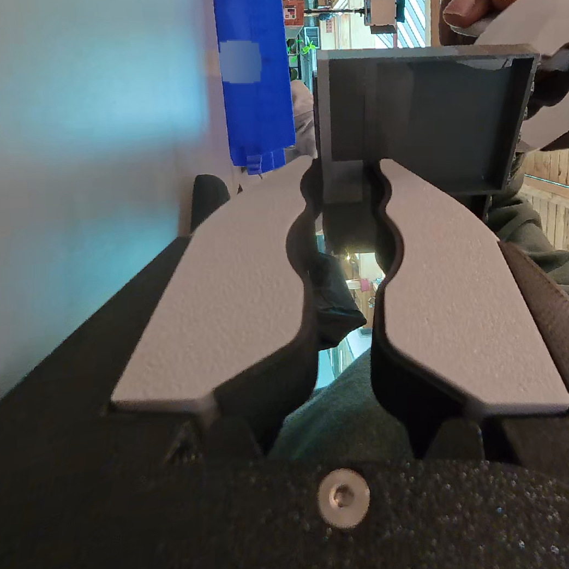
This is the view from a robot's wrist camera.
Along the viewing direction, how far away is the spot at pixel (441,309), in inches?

3.0in.

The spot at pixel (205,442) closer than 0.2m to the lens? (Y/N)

Y.

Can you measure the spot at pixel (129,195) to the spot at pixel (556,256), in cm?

49.8cm.

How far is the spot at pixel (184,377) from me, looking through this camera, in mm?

72mm.

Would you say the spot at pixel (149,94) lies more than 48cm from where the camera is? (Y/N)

N.

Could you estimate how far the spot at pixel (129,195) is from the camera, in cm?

16.4cm.

